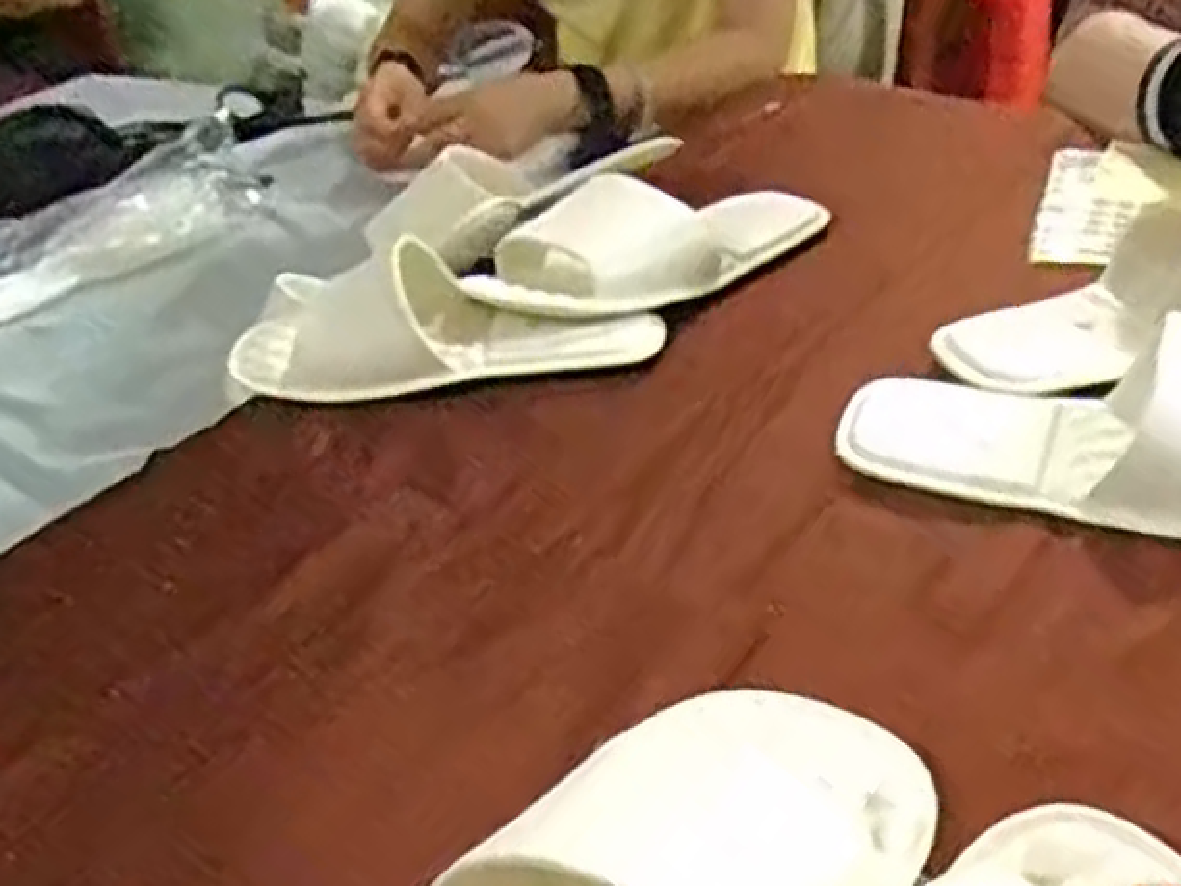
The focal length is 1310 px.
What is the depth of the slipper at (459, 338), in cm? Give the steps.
Edges: (227, 375), (658, 315)
True size parallel to the image plane ≈ 22.7 cm
Size in the image = √((658 - 227)² + (375 - 315)²) = 435 px
Distance = focal length · true size / size in the image = 1310 · 22.7 / 435 = 68.4 cm
